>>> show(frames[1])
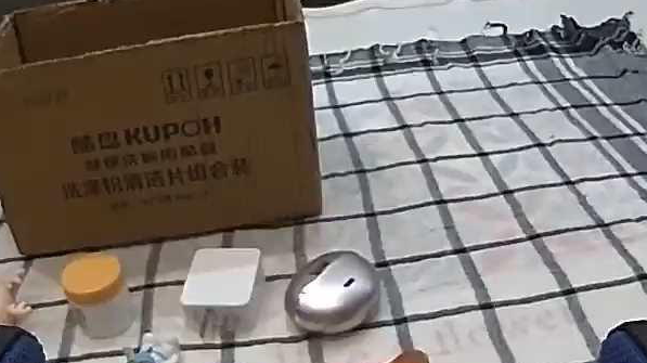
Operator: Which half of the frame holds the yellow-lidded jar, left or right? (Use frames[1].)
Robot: left
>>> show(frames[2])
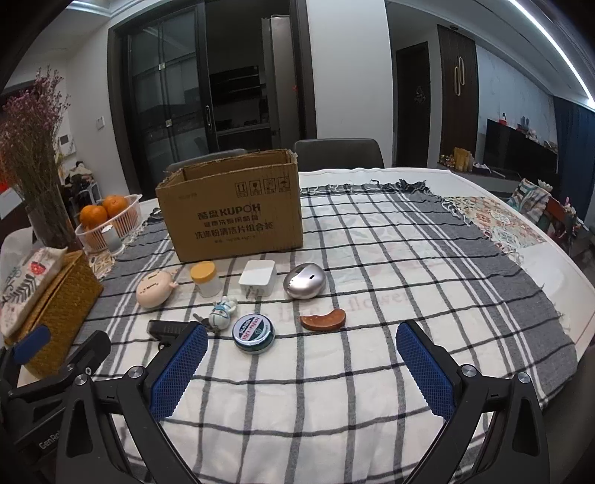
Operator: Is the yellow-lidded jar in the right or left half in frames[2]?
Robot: left
